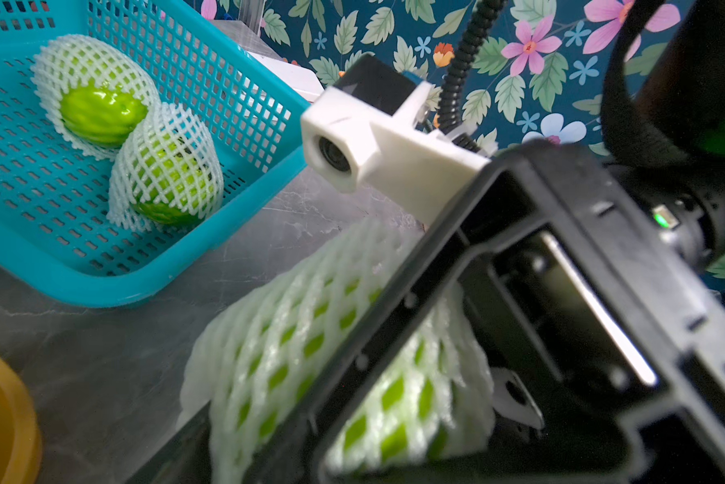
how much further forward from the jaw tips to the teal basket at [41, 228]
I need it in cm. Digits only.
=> 13.5
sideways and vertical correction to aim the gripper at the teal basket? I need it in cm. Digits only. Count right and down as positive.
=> [-24.2, -0.5]
